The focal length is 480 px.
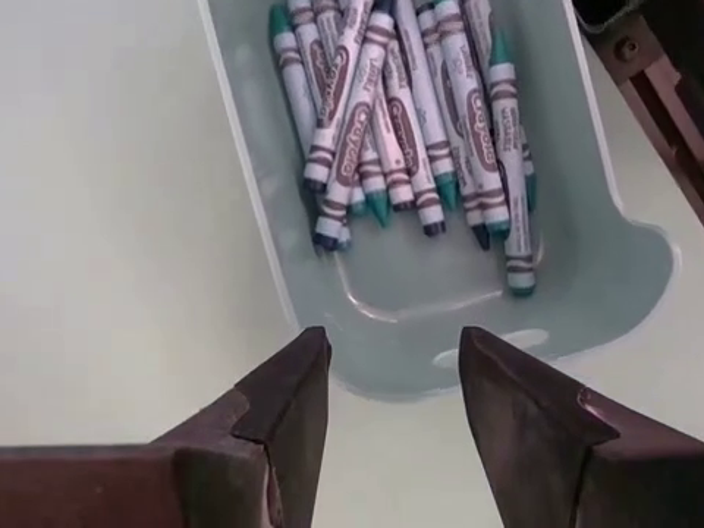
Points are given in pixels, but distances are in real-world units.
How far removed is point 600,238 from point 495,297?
0.04m

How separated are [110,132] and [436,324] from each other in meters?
0.14

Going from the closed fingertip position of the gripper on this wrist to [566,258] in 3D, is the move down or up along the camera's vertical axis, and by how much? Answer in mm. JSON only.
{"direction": "up", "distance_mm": 22}

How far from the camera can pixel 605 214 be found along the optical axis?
14.2 centimetres

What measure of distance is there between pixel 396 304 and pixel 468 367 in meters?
0.08

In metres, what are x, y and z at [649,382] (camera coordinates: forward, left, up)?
(0.180, -0.113, -0.045)

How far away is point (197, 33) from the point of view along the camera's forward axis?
0.18 m

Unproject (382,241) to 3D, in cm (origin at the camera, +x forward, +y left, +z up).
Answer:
(17.6, -1.1, 0.8)

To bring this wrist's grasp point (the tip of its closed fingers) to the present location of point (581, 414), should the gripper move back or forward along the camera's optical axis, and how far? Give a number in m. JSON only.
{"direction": "back", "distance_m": 0.044}

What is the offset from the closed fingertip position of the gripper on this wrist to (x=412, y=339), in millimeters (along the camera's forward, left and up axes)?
(58, -12, -7)

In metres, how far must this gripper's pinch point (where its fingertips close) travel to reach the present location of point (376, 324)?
0.07

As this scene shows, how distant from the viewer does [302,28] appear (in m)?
0.16

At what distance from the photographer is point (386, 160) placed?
16.8cm

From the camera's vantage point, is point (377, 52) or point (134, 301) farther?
point (134, 301)

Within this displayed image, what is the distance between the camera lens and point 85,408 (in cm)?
18.0

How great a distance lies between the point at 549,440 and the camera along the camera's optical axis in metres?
0.07

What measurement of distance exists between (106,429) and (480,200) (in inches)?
6.44

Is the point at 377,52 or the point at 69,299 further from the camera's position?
the point at 69,299

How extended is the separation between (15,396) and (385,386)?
150 mm

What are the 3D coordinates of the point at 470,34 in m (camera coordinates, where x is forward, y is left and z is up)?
(0.164, -0.041, 0.079)

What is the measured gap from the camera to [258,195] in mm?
118

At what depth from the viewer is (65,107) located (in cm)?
18.0

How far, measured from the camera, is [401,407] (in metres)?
0.18

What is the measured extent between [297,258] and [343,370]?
0.04 meters
